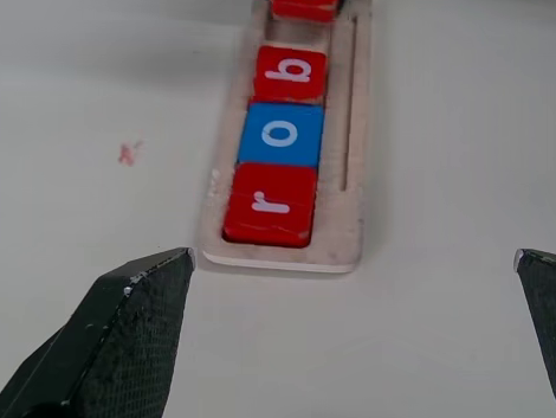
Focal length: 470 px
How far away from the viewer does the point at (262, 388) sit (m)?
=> About 0.14m.
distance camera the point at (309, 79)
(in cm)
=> Close to 20cm.
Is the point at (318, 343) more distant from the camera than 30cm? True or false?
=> False.
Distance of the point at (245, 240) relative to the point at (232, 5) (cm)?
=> approx 13cm
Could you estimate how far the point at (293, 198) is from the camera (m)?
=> Somewhere near 0.17m.
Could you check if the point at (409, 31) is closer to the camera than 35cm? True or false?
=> True.
